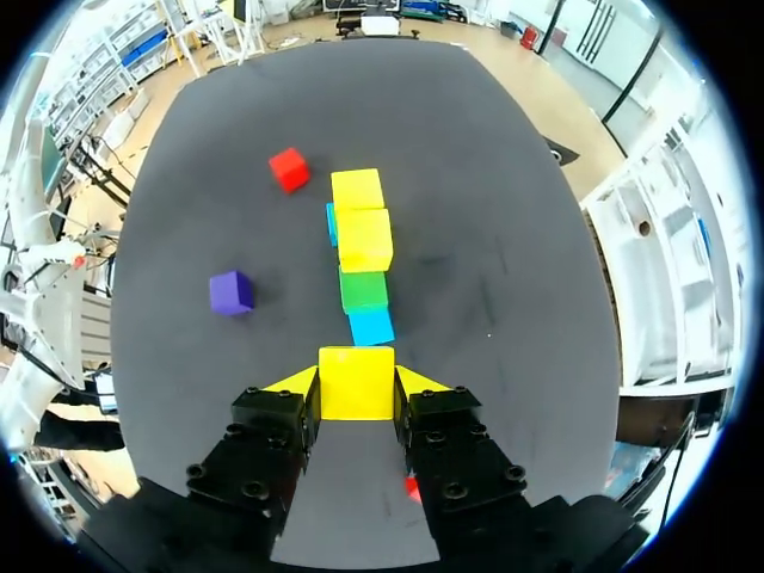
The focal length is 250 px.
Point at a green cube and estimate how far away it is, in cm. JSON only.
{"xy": [362, 289], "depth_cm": 16.3}
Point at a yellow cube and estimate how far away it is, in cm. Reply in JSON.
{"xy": [364, 235], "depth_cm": 14.0}
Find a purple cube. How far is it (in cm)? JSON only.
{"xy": [232, 297], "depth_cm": 18.9}
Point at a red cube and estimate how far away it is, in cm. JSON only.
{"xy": [290, 167], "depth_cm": 22.6}
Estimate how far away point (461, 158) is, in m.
0.268
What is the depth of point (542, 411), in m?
0.189
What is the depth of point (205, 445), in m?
0.176
